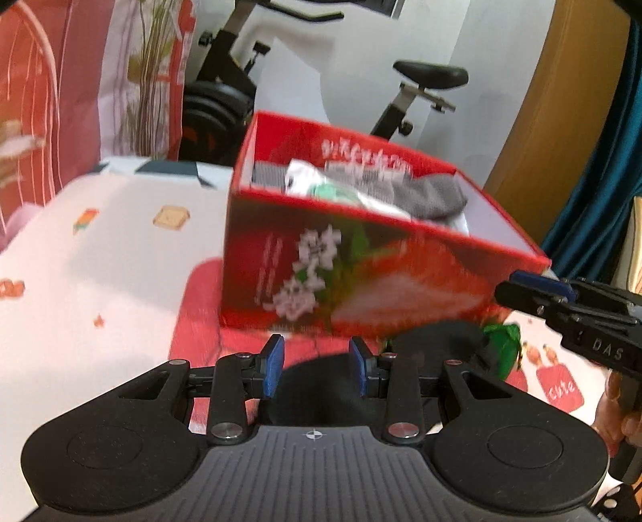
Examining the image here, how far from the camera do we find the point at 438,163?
0.40 meters

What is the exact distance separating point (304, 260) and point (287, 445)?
0.15 meters

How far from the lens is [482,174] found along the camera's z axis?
2.498 feet

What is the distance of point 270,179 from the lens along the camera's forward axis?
0.33 metres

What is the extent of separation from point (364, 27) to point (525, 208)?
34.50 inches

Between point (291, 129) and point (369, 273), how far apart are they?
231 millimetres

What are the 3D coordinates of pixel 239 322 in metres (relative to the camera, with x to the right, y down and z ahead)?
(-0.063, 0.043, 0.240)

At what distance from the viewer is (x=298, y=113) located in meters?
0.88

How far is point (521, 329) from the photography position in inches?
14.07

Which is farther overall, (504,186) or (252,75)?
(252,75)

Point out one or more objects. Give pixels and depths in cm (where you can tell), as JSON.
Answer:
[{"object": "red box", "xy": [361, 277], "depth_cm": 21.7}, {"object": "grey mesh cloth", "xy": [437, 193]}, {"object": "coiled green cable", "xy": [341, 193]}, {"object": "teal curtain", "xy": [602, 161]}]

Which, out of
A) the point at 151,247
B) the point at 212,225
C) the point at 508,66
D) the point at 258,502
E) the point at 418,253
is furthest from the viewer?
the point at 508,66

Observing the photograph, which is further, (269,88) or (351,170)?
(269,88)

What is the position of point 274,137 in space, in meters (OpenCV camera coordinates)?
(-0.052, -0.166, 0.348)

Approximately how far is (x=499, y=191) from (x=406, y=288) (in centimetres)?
67.4

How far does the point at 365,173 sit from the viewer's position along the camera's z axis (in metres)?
0.40

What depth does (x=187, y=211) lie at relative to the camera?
13.83 inches

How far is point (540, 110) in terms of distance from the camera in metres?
0.53
